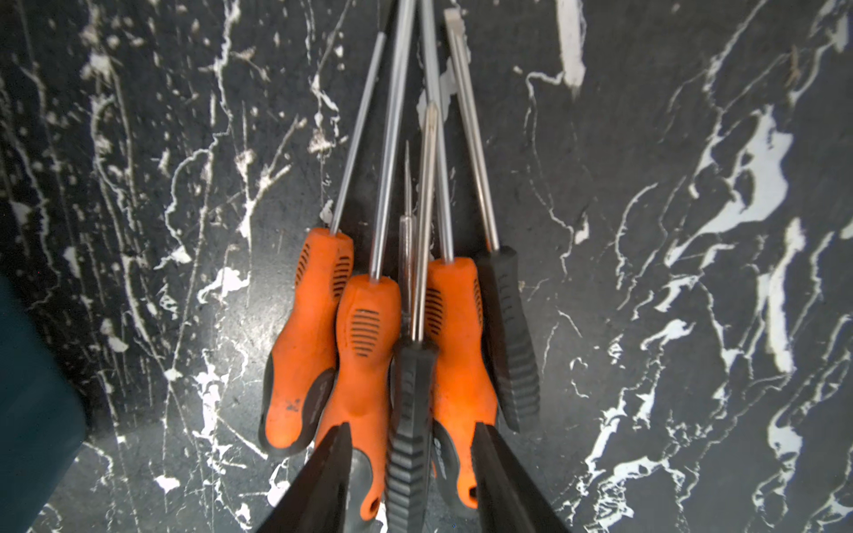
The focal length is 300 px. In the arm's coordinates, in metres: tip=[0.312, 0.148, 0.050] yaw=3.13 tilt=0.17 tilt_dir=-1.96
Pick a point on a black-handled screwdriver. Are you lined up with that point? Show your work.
Black-handled screwdriver: at (413, 378)
Spot straight below the gripper: (415, 418)
Offset right in the picture ≈ 0.000 m
Offset up in the picture ≈ 0.014 m
Picture right, in the arm's axes = (cos(yaw), sin(yaw)) = (cos(3.13), sin(3.13)) = (-1.000, 0.012)
Picture up, in the arm's axes = (-sin(yaw), cos(yaw)) = (-0.012, -1.000)
Move = offset right × picture right + offset up × picture up = 0.000 × (-1.000, 0.012) + 0.014 × (-0.012, -1.000) = (0.000, -0.014) m
Goal = tip + move = (0.312, 0.148) + (0.000, -0.014) = (0.312, 0.134) m
Distance to move = √(0.000² + (-0.014)²) = 0.014 m
Lined up (within 0.02 m)? 0.014 < 0.02, so yes
